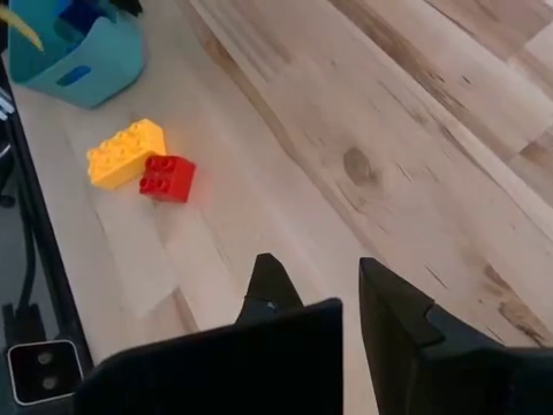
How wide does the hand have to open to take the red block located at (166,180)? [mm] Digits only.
34
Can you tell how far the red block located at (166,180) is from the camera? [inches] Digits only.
10.9
